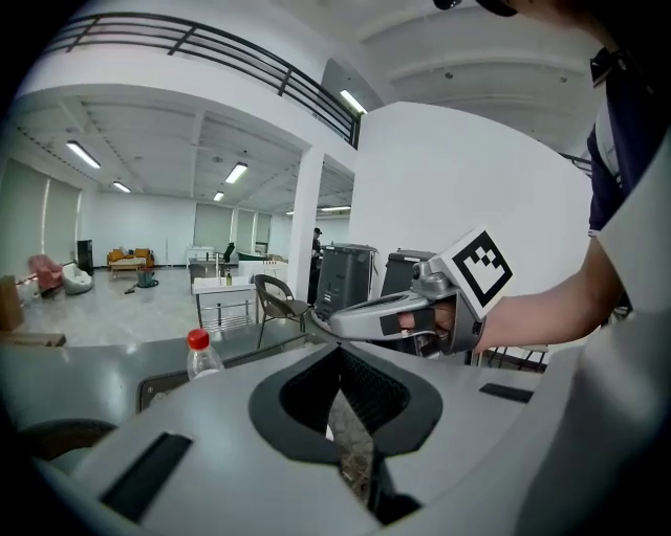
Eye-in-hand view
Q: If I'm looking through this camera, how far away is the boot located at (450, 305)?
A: Not in this picture.
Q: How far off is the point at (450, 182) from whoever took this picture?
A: 5.0 ft.
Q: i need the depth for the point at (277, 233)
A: 17.4 ft.
